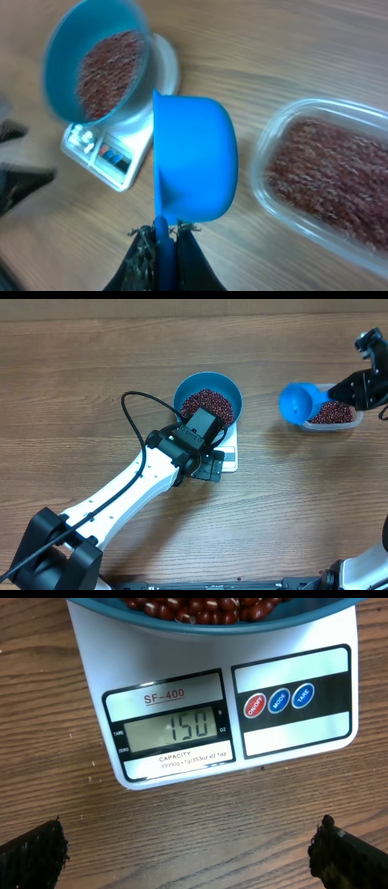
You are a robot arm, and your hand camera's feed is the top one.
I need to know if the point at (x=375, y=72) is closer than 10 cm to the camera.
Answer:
No
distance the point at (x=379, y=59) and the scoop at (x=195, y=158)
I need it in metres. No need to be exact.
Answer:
0.29 m
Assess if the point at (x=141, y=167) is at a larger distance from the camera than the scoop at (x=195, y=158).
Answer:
Yes
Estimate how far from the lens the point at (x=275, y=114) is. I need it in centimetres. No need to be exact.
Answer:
32 cm
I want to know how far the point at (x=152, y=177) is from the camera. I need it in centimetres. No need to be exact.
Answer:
37 cm
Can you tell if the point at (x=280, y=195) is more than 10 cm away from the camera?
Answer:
Yes
